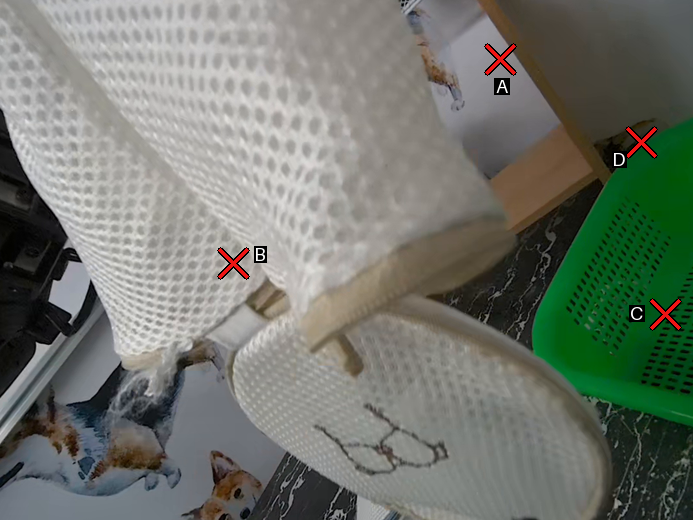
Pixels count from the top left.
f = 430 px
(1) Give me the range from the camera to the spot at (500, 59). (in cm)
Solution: 61.3 centimeters
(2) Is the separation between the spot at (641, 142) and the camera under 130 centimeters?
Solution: Yes
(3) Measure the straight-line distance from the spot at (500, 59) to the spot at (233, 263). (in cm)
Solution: 57.2 centimeters
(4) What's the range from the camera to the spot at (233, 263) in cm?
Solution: 17.3 centimeters
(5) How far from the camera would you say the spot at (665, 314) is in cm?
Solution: 39.6 centimeters
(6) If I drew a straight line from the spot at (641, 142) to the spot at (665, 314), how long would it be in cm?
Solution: 28.0 centimeters
